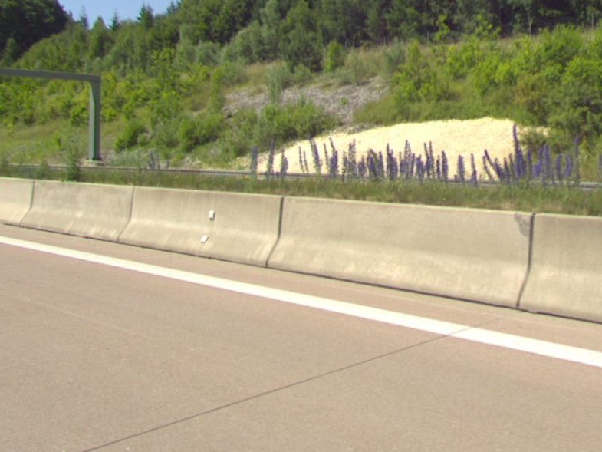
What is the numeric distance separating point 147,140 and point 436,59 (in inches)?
1039

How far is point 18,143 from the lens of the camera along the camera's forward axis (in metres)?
84.1

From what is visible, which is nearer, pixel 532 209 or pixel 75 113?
pixel 532 209

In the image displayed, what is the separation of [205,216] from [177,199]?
701mm

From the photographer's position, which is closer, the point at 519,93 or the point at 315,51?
the point at 519,93

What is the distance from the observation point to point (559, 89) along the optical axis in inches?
1330

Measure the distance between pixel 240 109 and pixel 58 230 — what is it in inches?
2052

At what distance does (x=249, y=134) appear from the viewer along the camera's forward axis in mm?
55798

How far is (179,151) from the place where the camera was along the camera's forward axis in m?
57.4

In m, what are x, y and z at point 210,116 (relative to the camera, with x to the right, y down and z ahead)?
(-7.10, -8.59, 62.41)

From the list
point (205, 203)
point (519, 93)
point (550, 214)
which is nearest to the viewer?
point (550, 214)

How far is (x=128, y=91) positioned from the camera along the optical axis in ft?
265

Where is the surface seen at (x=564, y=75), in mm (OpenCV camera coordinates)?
(13870, -7609, 38424)

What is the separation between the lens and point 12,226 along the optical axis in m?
14.5

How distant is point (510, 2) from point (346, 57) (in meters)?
17.1

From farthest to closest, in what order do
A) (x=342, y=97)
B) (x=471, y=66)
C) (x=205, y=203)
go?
(x=342, y=97) > (x=471, y=66) > (x=205, y=203)

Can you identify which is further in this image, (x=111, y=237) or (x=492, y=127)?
(x=492, y=127)

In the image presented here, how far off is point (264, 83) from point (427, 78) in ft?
71.1

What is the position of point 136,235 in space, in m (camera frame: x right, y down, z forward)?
(-2.29, 0.09, 11.47)

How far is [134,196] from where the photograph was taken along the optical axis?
11.8 meters

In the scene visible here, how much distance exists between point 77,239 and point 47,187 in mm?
1879

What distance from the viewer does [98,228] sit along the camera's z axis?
40.6 feet

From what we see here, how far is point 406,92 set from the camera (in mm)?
47030
